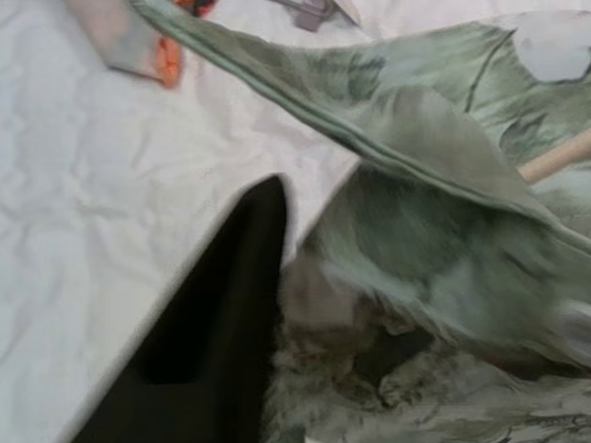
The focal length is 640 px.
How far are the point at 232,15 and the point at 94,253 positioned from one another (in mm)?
341

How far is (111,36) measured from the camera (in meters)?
0.78

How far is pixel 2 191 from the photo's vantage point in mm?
712

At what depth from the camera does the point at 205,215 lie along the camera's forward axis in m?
0.69

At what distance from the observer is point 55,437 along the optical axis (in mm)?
608

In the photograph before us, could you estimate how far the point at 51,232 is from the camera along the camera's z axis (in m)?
0.69

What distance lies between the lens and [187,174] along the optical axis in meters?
0.71

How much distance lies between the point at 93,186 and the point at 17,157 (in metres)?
0.09

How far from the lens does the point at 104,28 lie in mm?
782

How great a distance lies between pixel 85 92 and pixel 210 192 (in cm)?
19.4

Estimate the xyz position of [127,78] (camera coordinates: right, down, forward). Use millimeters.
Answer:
(-189, -166, 770)

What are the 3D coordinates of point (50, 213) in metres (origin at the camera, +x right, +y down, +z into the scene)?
(-0.246, -0.009, 0.701)

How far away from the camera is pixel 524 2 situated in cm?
78.7

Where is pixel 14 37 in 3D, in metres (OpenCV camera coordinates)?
(-0.320, -0.215, 0.797)

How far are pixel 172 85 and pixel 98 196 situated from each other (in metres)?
0.16

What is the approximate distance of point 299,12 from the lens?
2.655 feet
